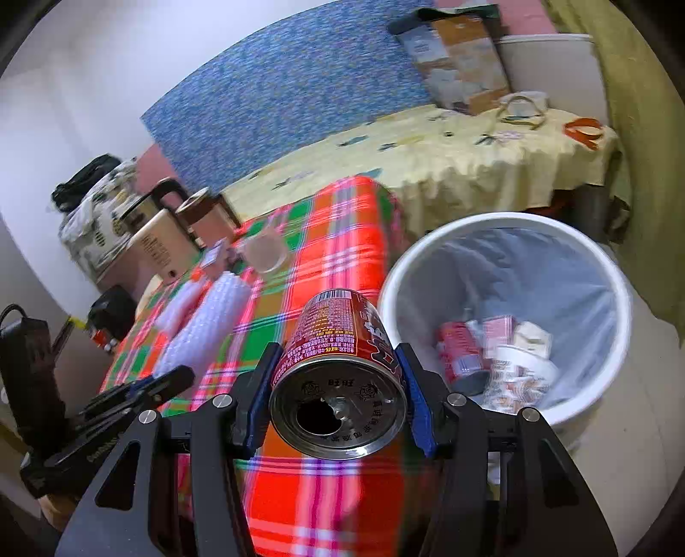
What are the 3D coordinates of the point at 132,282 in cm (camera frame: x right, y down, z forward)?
(-105.8, -1.0, 108.0)

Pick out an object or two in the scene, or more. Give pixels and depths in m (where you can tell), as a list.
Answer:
- white trash bin [617, 274]
- red drink can [338, 363]: 0.086 m

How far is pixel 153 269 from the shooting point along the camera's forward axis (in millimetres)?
538

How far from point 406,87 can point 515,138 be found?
3.075ft

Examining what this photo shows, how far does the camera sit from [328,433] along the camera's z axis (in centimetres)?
9.1

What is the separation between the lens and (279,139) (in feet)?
4.403

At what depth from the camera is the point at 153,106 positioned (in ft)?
3.519

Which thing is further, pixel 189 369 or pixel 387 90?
pixel 387 90

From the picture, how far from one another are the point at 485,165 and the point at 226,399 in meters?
0.694

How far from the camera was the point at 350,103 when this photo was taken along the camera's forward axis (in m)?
1.222

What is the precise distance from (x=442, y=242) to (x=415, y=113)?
1.265 meters

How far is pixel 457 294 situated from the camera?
0.313 metres

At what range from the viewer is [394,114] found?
4.078 feet

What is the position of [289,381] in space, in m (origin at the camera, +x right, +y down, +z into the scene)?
(-0.016, 0.034, 0.086)

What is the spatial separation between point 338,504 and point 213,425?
0.127 meters

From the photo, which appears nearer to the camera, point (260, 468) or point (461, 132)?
point (260, 468)

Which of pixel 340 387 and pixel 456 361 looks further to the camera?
pixel 456 361

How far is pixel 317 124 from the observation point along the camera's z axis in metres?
1.301
